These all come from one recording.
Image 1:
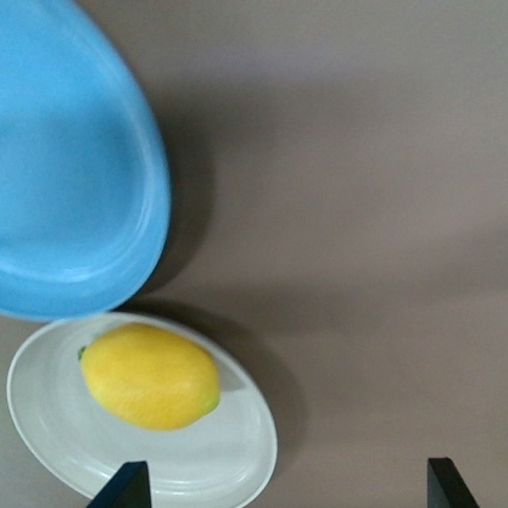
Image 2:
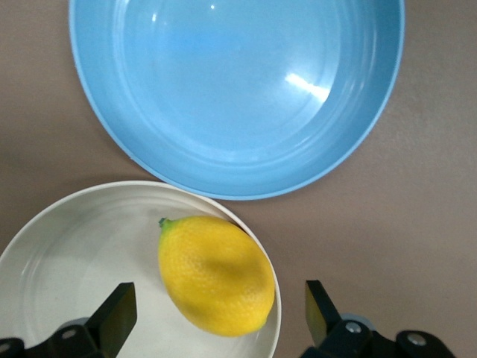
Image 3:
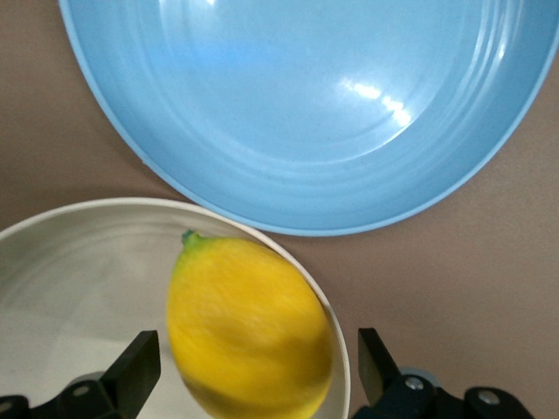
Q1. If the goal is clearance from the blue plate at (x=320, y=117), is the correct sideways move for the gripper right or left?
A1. left

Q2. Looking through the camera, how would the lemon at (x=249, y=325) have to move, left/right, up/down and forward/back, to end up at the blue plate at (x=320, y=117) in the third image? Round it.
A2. right: 3 centimetres, up: 9 centimetres, forward: 3 centimetres

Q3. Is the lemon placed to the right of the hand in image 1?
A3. no

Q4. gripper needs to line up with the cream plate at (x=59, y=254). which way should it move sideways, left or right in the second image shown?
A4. left

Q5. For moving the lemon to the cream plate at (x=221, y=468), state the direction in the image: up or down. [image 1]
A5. down

